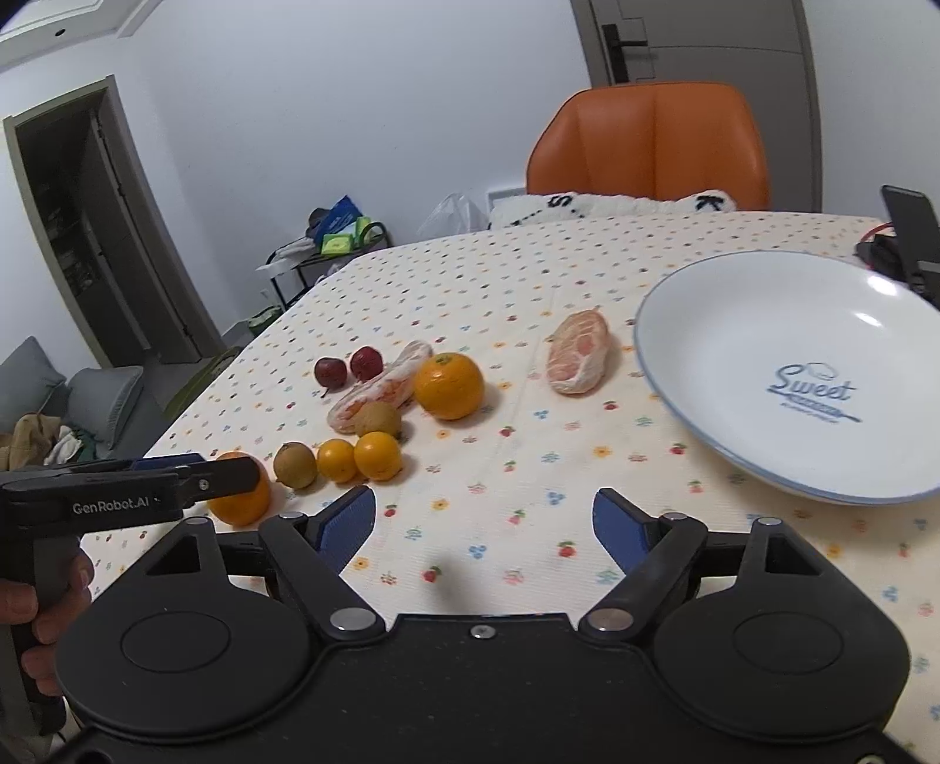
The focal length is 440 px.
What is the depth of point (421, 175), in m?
1.673
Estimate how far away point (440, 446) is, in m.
0.233
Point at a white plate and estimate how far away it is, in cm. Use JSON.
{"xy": [801, 364], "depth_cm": 19.8}
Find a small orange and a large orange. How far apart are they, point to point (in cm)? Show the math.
Small orange: at (376, 449), depth ~ 21.4 cm
Large orange: at (448, 380), depth ~ 23.3 cm
Gap across the image ~ 4.9 cm
Depth gap = 23.3 - 21.4 = 1.9 cm
Distance = sqrt(gap across the image**2 + depth gap**2) = sqrt(4.9**2 + 1.9**2) = 5.3 cm
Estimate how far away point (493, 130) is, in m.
1.481
